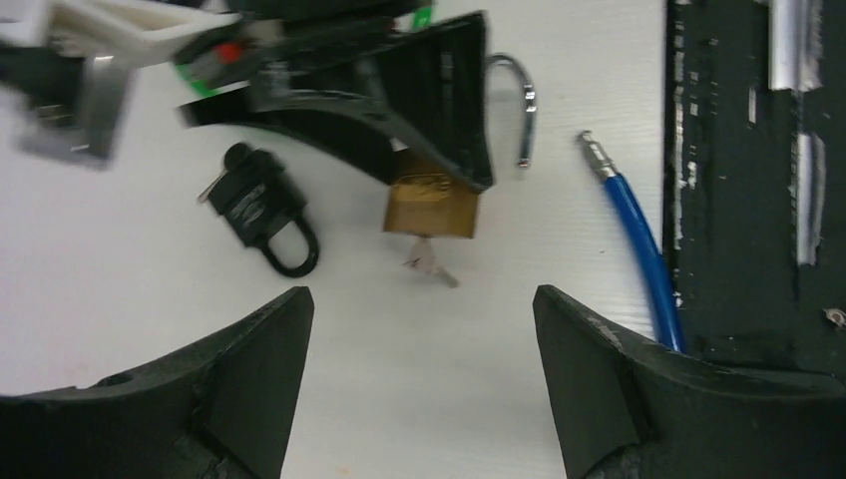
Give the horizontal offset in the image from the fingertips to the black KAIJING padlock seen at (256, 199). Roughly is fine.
My estimate is 5 in left.

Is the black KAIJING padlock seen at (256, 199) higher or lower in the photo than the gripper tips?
The black KAIJING padlock seen at (256, 199) is higher in the photo.

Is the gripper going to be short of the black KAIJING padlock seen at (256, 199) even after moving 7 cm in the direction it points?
Yes.

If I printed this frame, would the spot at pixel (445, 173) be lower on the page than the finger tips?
No.

